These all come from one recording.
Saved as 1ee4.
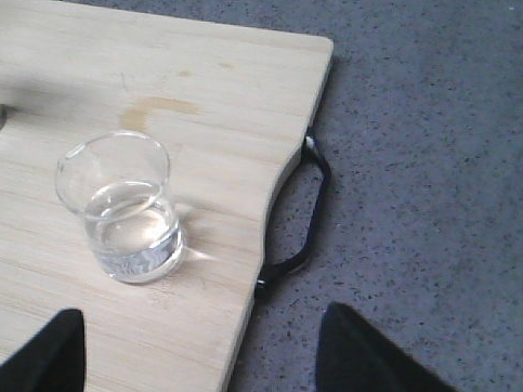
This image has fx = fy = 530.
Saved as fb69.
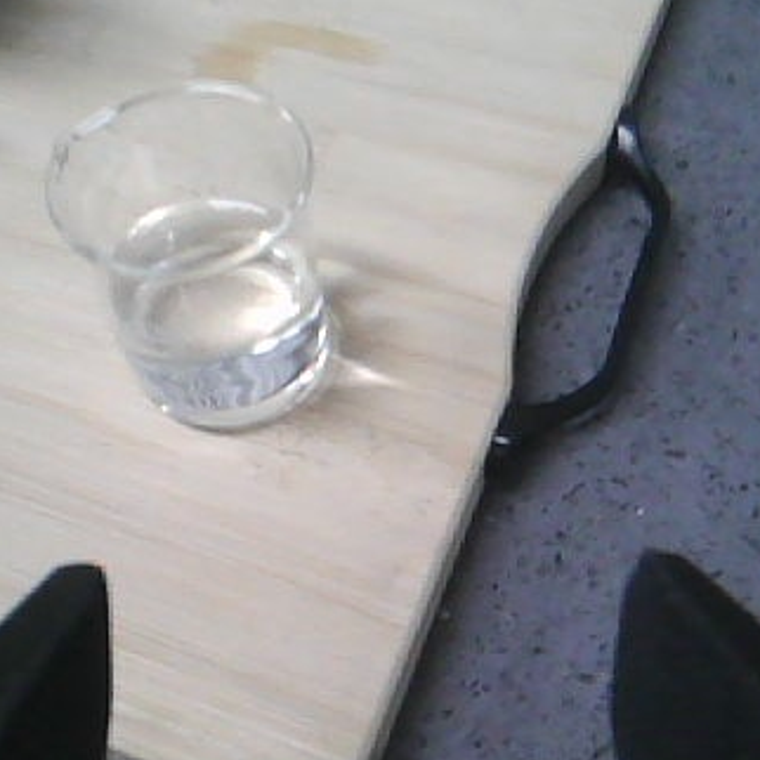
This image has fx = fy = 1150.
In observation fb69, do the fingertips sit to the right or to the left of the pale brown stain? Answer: right
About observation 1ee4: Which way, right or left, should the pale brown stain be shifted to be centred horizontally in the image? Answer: right
